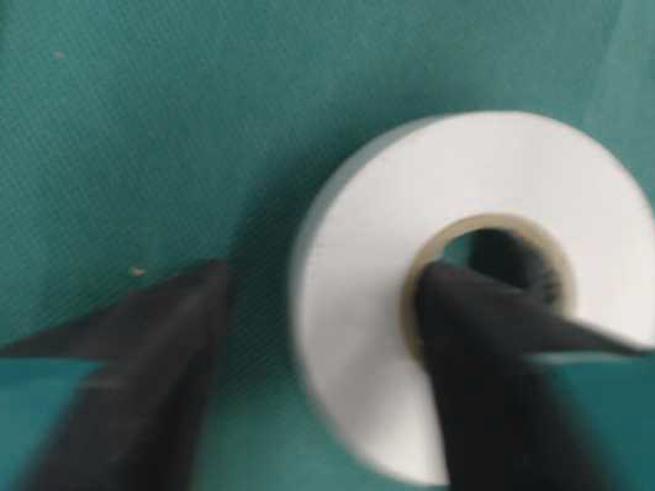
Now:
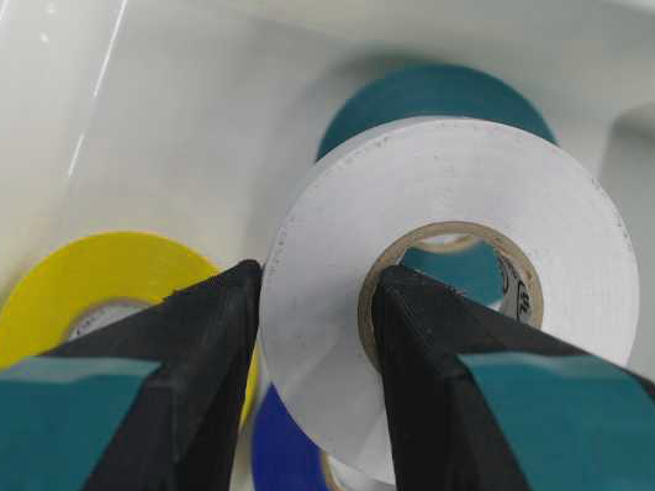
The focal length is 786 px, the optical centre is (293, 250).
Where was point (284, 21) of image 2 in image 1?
out of view
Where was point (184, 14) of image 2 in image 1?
out of view
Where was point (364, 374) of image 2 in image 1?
moved
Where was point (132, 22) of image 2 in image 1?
out of view
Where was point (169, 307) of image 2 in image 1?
on the gripper
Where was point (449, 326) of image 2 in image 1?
on the gripper
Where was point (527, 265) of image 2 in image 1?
moved
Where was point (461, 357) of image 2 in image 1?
on the gripper
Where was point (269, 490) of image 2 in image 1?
out of view
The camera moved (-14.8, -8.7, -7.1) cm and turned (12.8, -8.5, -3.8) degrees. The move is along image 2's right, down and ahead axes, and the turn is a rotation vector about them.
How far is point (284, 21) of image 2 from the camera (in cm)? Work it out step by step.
Same point in image 1: out of view, so can't triangulate
Depth ~ 24.0 cm
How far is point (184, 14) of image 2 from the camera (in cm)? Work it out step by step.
Same point in image 1: out of view, so can't triangulate
Depth ~ 24.1 cm
